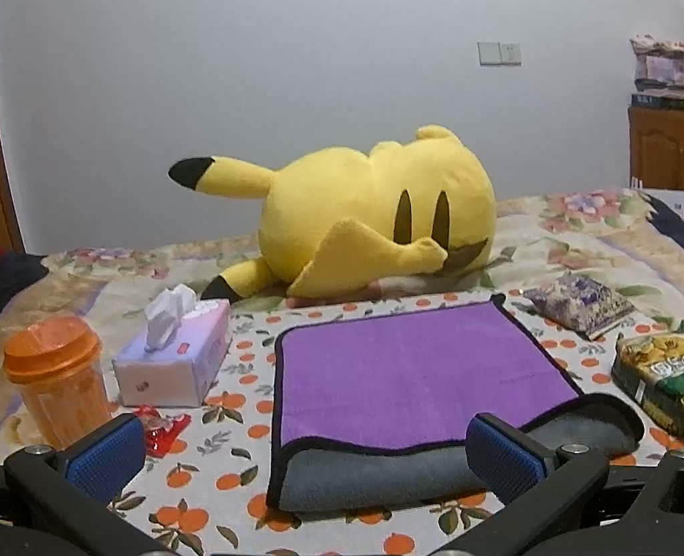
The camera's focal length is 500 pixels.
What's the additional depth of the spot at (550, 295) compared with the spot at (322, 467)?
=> About 0.255 m
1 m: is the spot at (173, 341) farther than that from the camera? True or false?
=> False
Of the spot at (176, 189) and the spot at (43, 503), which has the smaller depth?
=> The spot at (43, 503)
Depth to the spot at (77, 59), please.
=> About 1.549 m
